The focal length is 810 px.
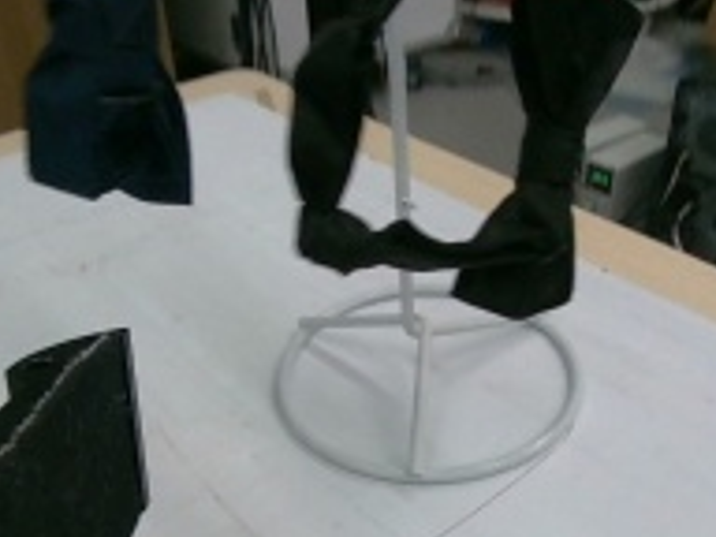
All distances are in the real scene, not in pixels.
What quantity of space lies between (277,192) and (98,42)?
0.34 meters

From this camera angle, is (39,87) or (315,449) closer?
(39,87)

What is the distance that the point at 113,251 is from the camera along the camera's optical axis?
1.597ft

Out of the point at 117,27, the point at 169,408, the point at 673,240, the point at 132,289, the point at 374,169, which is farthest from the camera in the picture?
the point at 673,240

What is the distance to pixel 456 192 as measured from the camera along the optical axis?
1.856 ft

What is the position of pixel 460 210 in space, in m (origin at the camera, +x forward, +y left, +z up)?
(0.505, -0.064, 0.035)

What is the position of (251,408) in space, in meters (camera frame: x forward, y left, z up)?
(0.359, 0.047, -0.063)

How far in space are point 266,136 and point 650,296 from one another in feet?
1.07

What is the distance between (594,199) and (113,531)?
5.641 ft

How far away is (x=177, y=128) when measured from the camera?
0.899ft

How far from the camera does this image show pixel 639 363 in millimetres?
368

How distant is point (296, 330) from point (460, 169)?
24.1 cm

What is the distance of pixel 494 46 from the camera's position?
2919 millimetres

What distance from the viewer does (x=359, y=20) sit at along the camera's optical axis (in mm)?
186

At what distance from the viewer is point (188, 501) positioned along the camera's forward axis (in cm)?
31.4

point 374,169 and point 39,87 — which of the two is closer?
point 39,87

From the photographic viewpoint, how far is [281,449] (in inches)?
13.20

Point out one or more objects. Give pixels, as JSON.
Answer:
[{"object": "bow tie", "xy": [475, 173]}]
